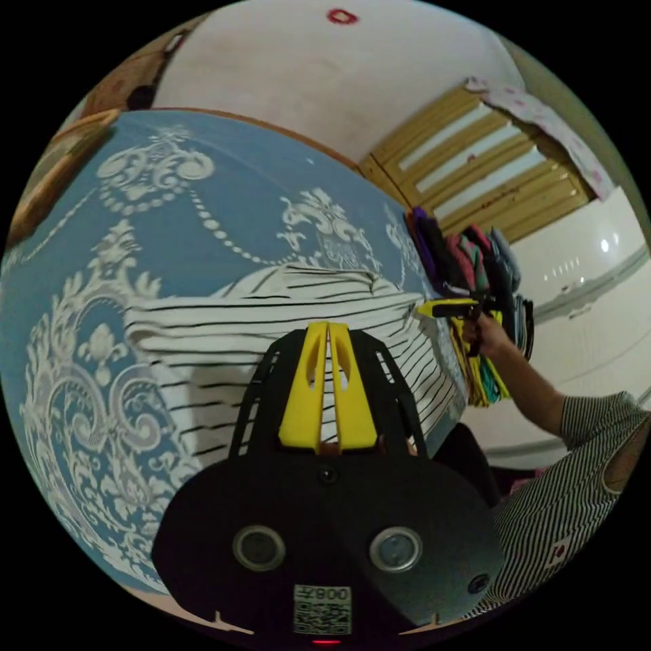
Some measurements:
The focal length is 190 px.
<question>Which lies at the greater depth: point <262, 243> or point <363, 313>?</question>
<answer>point <363, 313></answer>
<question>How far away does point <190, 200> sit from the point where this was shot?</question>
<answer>10.1 inches</answer>
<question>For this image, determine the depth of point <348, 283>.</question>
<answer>16.9 inches</answer>
